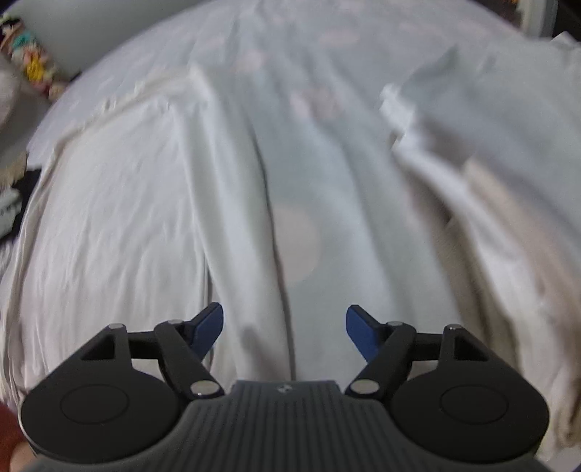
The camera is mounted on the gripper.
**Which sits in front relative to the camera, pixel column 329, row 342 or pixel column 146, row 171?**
pixel column 329, row 342

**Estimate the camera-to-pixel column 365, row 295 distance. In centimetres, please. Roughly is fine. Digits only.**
19

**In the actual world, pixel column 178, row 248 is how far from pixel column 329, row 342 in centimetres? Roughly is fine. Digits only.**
16

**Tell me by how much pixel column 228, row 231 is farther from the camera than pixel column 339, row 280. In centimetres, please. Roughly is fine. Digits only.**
4

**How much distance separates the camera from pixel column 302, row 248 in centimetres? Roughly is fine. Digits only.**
22

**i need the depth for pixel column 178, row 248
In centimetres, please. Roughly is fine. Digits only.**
24

